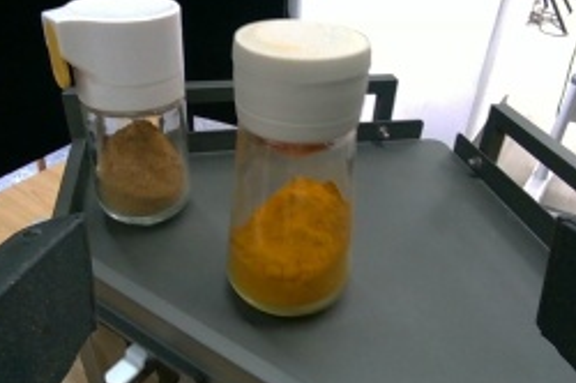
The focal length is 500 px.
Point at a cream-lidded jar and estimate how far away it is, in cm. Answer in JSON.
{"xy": [300, 61], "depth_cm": 18.6}
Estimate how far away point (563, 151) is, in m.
0.325
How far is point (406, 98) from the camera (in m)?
1.940
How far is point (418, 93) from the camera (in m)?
1.906
